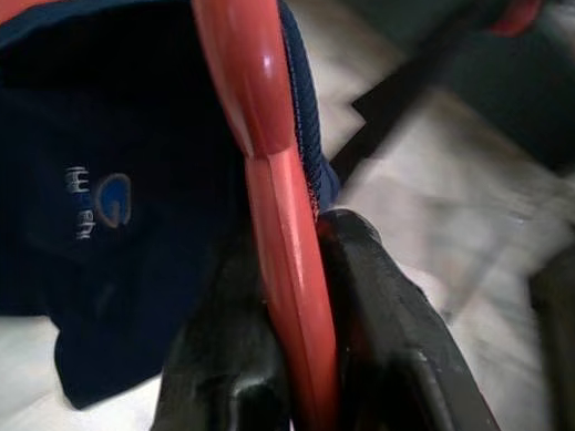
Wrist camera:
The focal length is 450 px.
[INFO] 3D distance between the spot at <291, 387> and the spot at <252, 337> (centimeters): 1.1
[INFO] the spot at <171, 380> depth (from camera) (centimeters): 5.7
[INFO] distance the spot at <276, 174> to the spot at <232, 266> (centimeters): 1.8
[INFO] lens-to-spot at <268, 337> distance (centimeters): 5.8
